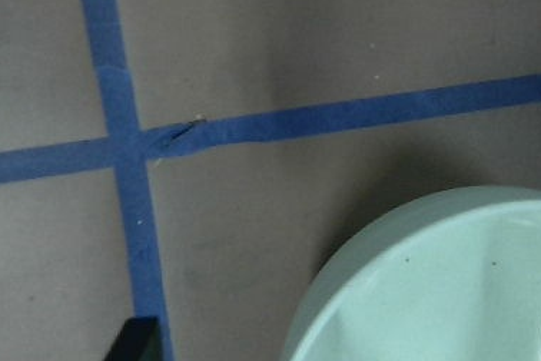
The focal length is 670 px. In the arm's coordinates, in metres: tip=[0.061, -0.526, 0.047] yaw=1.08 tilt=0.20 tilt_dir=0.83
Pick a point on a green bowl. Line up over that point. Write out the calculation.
Green bowl: pixel (430, 324)
Going straight down, the gripper lands at: (307, 227)
Offset right in the image ≈ 0.044 m
Offset up in the image ≈ -0.041 m
Image right, in the arm's axes = (cos(yaw), sin(yaw)) = (cos(1.08), sin(1.08)) = (0.471, 0.882)
Image up, in the arm's axes = (-sin(yaw), cos(yaw)) = (-0.882, 0.471)
Move = offset right × image right + offset up × image up = 0.044 × (0.471, 0.882) + (-0.041) × (-0.882, 0.471) = (0.057, 0.019) m
Target = tip + move = (0.061, -0.526) + (0.057, 0.019) = (0.118, -0.507) m
Length of the move = √(0.057² + 0.019²) = 0.060 m
Already lined up (within 0.02 m)? 0.060 ≥ 0.02, so no
